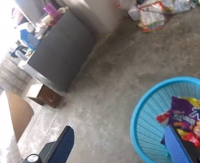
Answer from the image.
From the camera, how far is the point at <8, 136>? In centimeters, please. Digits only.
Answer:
27.9
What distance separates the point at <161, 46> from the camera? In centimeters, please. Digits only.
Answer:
79.7
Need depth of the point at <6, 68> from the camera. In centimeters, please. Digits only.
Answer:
201.7
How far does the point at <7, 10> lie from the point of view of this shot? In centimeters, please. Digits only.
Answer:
179.4
